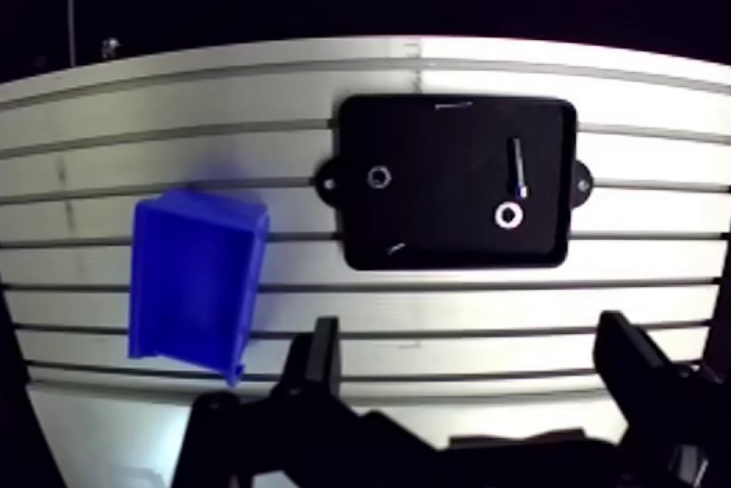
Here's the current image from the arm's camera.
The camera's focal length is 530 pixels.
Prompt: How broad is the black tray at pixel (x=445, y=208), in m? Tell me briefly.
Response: Best guess: 0.151m.

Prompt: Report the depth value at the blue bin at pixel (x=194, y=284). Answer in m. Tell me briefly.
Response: Somewhere near 0.491m.

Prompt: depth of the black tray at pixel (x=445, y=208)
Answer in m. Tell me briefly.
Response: About 0.455m from the camera.

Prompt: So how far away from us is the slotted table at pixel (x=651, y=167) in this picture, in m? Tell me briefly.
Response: 0.441m.

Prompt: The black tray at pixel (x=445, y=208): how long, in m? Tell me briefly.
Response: Roughly 0.242m at its longest.

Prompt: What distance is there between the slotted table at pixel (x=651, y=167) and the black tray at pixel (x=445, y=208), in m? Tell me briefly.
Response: It's about 0.202m.

